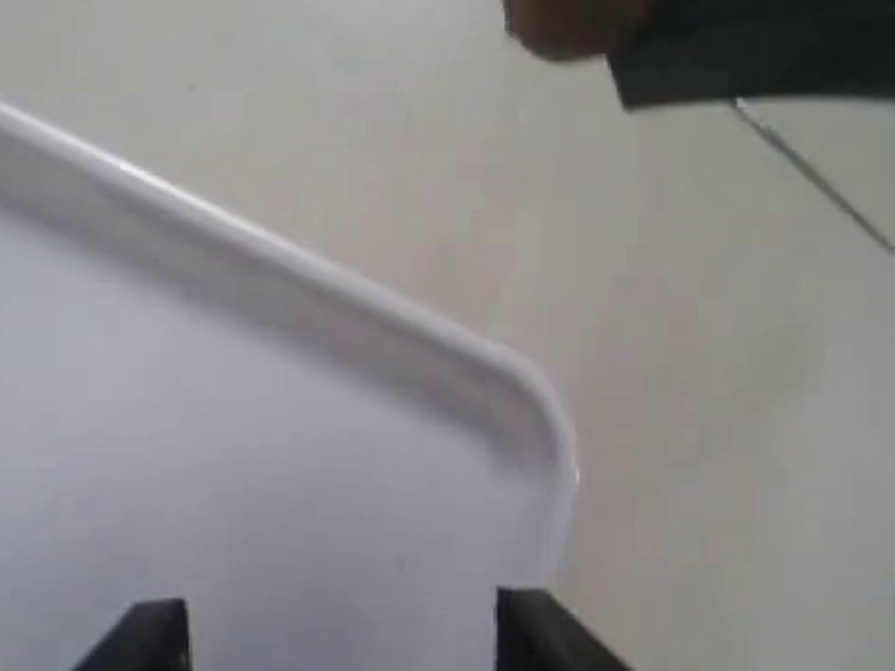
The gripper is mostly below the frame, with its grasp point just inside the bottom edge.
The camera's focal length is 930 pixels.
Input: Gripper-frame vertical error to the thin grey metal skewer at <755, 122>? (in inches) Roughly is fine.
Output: 2 inches up
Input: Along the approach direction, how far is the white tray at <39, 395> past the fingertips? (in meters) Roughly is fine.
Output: ~0.08 meters
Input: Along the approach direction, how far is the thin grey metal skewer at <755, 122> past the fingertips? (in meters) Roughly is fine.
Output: ~0.20 meters
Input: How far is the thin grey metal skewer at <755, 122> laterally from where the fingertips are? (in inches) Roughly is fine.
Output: 5 inches right
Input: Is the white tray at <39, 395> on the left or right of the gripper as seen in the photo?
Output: left
